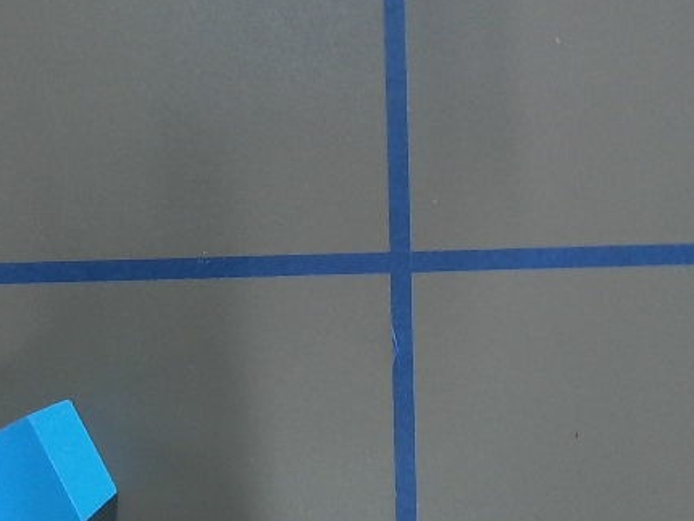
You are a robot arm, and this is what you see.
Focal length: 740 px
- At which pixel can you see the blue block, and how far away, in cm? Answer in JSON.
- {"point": [21, 486], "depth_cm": 29.6}
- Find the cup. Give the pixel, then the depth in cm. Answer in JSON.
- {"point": null, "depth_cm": null}
